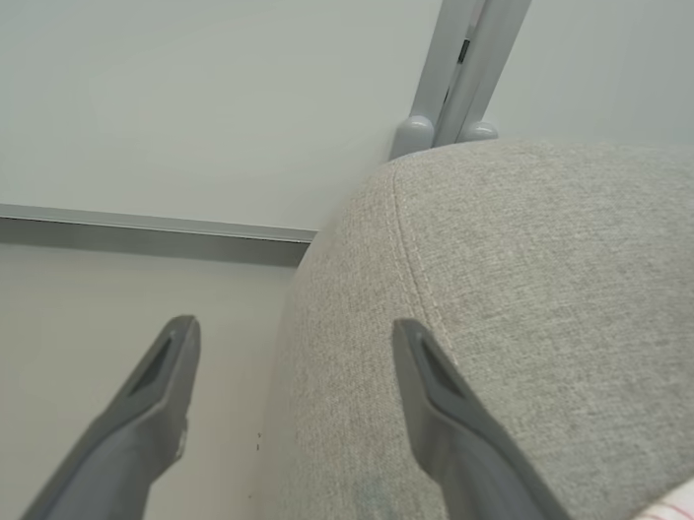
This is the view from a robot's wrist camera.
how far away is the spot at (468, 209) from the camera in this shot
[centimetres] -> Roughly 20.7 centimetres
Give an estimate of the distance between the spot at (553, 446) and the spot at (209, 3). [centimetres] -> Roughly 43.8 centimetres
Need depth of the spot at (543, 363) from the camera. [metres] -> Roughly 0.147 metres
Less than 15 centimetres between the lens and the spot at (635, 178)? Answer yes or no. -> No
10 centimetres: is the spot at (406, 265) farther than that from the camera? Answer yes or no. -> Yes
